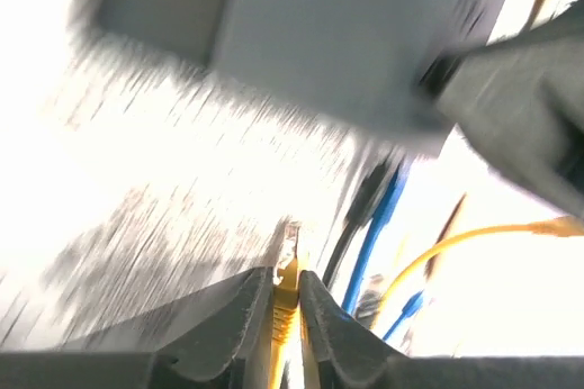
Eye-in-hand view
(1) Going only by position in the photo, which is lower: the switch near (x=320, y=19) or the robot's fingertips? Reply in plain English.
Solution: In the photo, the robot's fingertips appear lower than the switch near (x=320, y=19).
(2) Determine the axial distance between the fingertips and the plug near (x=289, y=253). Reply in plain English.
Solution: Depth-wise, along the approach, the plug near (x=289, y=253) lies in front of the fingers by 0.6 in.
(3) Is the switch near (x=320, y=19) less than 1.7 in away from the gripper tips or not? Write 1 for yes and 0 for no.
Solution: 0
